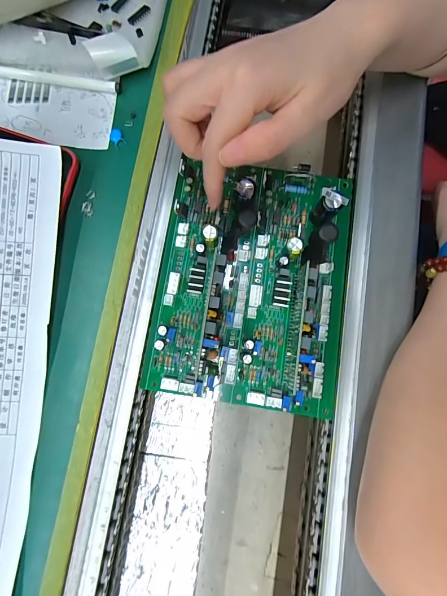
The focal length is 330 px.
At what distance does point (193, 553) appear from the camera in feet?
1.022

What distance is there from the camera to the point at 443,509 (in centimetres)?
16.5

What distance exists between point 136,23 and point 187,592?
47.6 cm

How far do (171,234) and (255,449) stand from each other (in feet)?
0.736

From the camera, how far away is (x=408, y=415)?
194 millimetres

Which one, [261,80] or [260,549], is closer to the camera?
[261,80]

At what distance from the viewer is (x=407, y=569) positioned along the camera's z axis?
0.169 meters

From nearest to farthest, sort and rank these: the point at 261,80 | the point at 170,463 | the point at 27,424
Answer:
the point at 261,80, the point at 27,424, the point at 170,463

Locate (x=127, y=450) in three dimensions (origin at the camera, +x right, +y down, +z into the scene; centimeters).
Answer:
(-6.7, 10.4, 23.4)

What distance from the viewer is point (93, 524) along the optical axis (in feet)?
0.712

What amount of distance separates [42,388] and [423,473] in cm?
22.8

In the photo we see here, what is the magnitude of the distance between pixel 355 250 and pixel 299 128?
11.0 cm

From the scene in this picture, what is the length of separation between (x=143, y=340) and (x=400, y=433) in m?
0.167

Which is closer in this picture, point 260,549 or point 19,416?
point 19,416

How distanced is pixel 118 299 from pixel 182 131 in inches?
4.53

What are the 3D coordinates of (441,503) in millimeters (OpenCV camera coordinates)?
(103, 96, 167)

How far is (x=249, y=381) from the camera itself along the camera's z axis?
238 millimetres

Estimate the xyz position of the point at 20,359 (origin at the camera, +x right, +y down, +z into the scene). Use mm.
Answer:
(-138, 40, 222)

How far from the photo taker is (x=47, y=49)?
24.3 cm

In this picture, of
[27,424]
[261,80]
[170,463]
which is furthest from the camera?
[170,463]

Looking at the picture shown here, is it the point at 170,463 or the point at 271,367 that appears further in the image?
the point at 170,463

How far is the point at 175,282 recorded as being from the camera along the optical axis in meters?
0.241

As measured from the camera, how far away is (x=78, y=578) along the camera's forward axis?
0.700 feet
